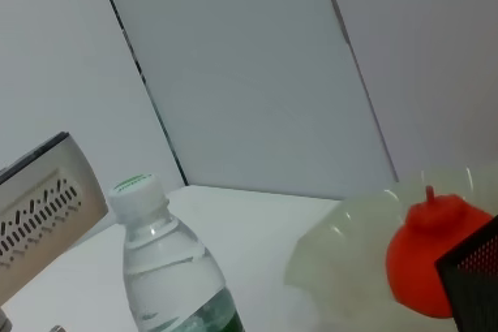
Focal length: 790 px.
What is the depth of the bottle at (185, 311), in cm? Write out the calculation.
True size ~ 5.8 cm
Opposite edges: (139, 330), (229, 294)
Size in the image = sqrt((229 - 139)**2 + (330 - 294)**2) = 97 px
Depth = focal length * true size / size in the image = 790 * 5.8 / 97 = 47.2 cm
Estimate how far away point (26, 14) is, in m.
0.976
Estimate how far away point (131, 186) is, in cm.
45.9
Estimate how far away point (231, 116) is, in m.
0.917
